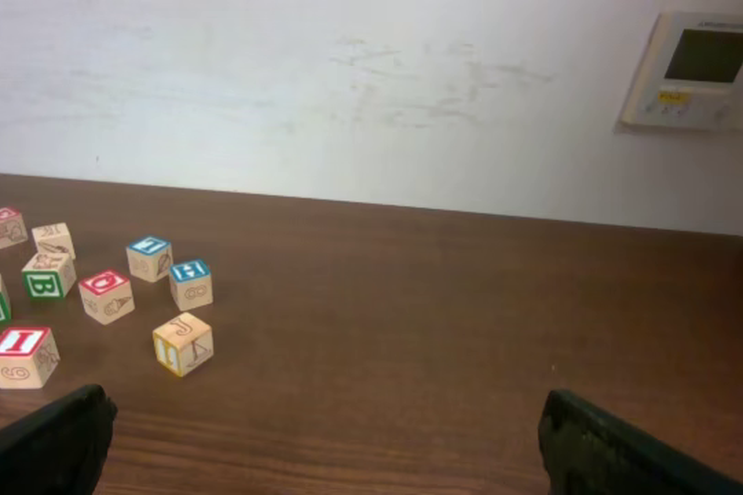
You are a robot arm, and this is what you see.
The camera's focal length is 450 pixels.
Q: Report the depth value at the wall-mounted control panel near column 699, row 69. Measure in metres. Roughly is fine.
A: 0.51 metres
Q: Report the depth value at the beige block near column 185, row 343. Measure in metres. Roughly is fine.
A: 0.31 metres
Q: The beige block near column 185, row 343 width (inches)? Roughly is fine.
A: 2 inches
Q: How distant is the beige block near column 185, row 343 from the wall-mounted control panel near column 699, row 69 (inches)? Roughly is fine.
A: 25 inches
